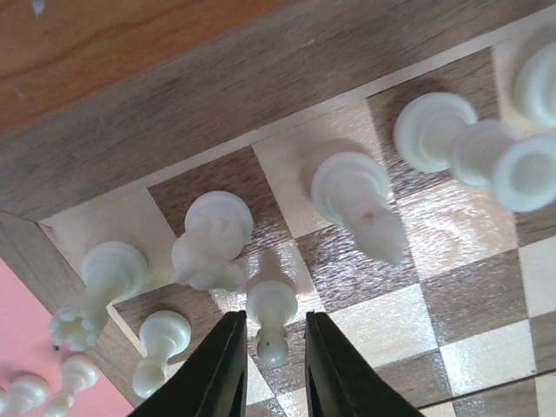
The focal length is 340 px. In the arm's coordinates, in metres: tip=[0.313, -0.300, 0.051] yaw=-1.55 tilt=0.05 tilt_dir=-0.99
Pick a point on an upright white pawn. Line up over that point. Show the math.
Upright white pawn: at (271, 308)
Going straight down, the gripper lands at: (277, 332)
Error right in the picture ≈ -0.001 m
Error up in the picture ≈ 0.005 m
Picture right, in the arm's axes = (cos(yaw), sin(yaw)) = (cos(-1.55), sin(-1.55)) = (0.021, -1.000)
Picture up, in the arm's axes = (-sin(yaw), cos(yaw)) = (1.000, 0.021)
Move = error right * picture right + error up * picture up = -0.001 * (0.021, -1.000) + 0.005 * (1.000, 0.021) = (0.005, 0.001) m
New position = tip + move = (0.313, -0.300) + (0.005, 0.001) = (0.318, -0.299) m
Distance to move = sqrt(0.005^2 + 0.001^2) = 0.005 m
Lined up before the move (within 0.02 m)? 0.005 < 0.02, so yes
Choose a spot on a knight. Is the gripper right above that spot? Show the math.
Knight: at (211, 243)
Going straight down, the gripper lands at: (277, 332)
Error right in the picture ≈ -0.014 m
Error up in the picture ≈ 0.034 m
Picture right, in the arm's axes = (cos(yaw), sin(yaw)) = (cos(-1.55), sin(-1.55)) = (0.021, -1.000)
Picture up, in the arm's axes = (-sin(yaw), cos(yaw)) = (1.000, 0.021)
Move = error right * picture right + error up * picture up = -0.014 * (0.021, -1.000) + 0.034 * (1.000, 0.021) = (0.034, 0.015) m
New position = tip + move = (0.313, -0.300) + (0.034, 0.015) = (0.347, -0.285) m
Distance to move = sqrt(0.034^2 + 0.015^2) = 0.037 m
Lined up (within 0.02 m)? 0.037 >= 0.02, so no
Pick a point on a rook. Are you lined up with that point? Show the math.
Rook: at (100, 280)
Going straight down, the gripper lands at: (277, 332)
Error right in the picture ≈ -0.046 m
Error up in the picture ≈ 0.019 m
Picture right, in the arm's axes = (cos(yaw), sin(yaw)) = (cos(-1.55), sin(-1.55)) = (0.021, -1.000)
Picture up, in the arm's axes = (-sin(yaw), cos(yaw)) = (1.000, 0.021)
Move = error right * picture right + error up * picture up = -0.046 * (0.021, -1.000) + 0.019 * (1.000, 0.021) = (0.018, 0.046) m
New position = tip + move = (0.313, -0.300) + (0.018, 0.046) = (0.331, -0.254) m
Distance to move = sqrt(0.018^2 + 0.046^2) = 0.049 m
Lined up (within 0.02 m)? 0.049 >= 0.02, so no
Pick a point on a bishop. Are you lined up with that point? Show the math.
Bishop: at (356, 198)
Going straight down, the gripper lands at: (277, 332)
Error right in the picture ≈ 0.017 m
Error up in the picture ≈ 0.043 m
Picture right, in the arm's axes = (cos(yaw), sin(yaw)) = (cos(-1.55), sin(-1.55)) = (0.021, -1.000)
Picture up, in the arm's axes = (-sin(yaw), cos(yaw)) = (1.000, 0.021)
Move = error right * picture right + error up * picture up = 0.017 * (0.021, -1.000) + 0.043 * (1.000, 0.021) = (0.043, -0.016) m
New position = tip + move = (0.313, -0.300) + (0.043, -0.016) = (0.356, -0.316) m
Distance to move = sqrt(0.043^2 + (-0.016)^2) = 0.046 m
Lined up (within 0.02 m)? 0.046 >= 0.02, so no
